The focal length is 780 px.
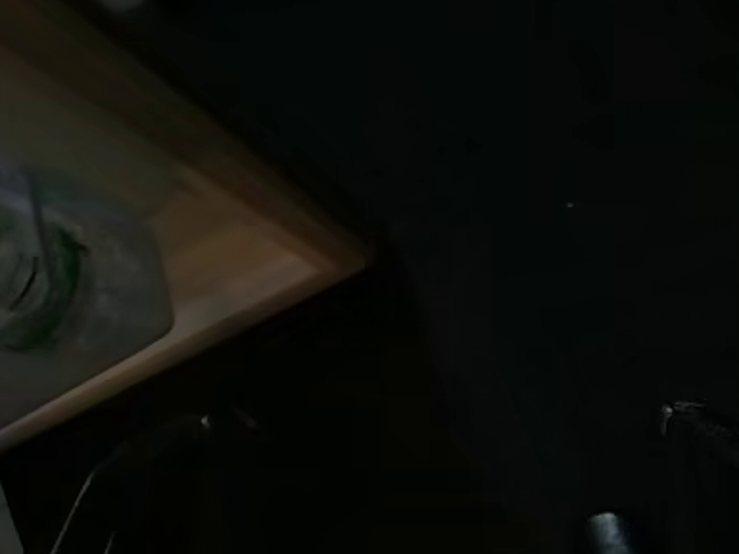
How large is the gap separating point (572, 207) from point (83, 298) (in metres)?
0.416

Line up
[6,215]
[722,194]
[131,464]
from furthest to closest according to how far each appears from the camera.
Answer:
[722,194] → [6,215] → [131,464]

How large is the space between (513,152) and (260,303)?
0.820 ft

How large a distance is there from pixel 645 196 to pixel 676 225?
34 millimetres

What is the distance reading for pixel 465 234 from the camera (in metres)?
0.659

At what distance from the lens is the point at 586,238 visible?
627 millimetres

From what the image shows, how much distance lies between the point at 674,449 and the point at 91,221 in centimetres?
32.0

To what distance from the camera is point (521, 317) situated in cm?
63.4

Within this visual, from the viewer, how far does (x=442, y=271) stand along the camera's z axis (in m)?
0.661

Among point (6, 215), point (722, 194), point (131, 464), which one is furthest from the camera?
point (722, 194)

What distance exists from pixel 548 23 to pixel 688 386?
0.324 m

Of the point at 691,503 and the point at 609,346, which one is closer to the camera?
the point at 691,503

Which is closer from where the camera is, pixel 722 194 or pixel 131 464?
pixel 131 464

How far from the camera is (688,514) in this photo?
99mm

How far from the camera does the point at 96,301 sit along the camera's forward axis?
0.363 m

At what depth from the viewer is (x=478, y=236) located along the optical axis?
656 millimetres

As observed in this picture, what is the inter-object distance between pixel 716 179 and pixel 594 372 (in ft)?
0.587

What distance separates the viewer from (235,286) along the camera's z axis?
60.8 centimetres

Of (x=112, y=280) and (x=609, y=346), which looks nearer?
(x=112, y=280)

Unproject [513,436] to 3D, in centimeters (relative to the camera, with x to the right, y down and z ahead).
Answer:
(11.9, 13.2, 62.3)

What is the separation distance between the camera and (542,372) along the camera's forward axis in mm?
622

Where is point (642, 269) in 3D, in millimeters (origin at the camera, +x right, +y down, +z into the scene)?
(218, -5, 608)

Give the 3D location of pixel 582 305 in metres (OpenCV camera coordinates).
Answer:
(0.174, 0.024, 0.620)
